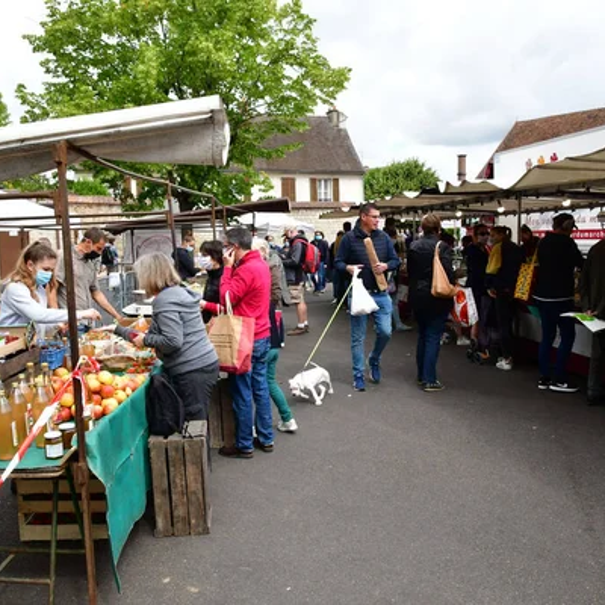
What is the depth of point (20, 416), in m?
3.264
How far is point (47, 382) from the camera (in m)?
3.895
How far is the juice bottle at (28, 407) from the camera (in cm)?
342.5
